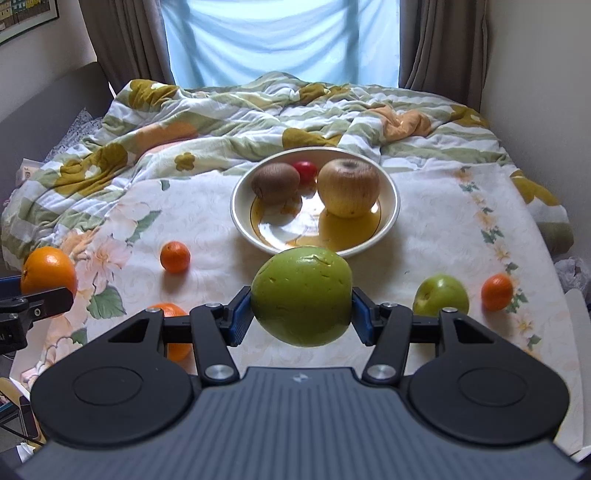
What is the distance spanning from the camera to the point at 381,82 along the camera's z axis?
4.462 feet

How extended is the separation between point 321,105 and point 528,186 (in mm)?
801

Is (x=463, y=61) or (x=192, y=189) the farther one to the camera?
(x=463, y=61)

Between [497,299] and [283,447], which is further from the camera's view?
[497,299]

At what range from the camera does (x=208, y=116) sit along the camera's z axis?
2.876 ft

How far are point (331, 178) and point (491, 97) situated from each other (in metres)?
1.228

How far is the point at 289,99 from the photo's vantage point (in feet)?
3.410

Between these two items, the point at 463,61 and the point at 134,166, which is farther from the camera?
the point at 463,61

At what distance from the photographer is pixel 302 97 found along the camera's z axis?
41.54 inches

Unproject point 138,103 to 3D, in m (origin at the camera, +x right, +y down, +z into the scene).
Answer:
(-0.671, -0.517, 0.924)

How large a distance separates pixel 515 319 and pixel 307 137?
26.47 inches

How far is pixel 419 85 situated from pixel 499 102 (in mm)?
438

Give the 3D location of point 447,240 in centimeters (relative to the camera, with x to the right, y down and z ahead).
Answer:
(17.7, 1.6, 29.6)

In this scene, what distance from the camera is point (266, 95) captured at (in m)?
1.035

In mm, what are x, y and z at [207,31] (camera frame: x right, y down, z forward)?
(-512, -1099, 1196)

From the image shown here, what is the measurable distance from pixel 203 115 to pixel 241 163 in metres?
0.286

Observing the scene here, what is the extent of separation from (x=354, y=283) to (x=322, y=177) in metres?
0.119

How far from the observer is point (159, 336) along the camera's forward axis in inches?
2.85

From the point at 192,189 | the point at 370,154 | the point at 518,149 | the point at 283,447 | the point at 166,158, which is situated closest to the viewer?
the point at 283,447

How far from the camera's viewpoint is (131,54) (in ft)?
3.521

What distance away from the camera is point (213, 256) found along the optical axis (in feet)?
1.002

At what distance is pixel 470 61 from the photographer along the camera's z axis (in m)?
0.993

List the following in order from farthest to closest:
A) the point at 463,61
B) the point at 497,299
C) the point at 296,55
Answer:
the point at 296,55 → the point at 463,61 → the point at 497,299
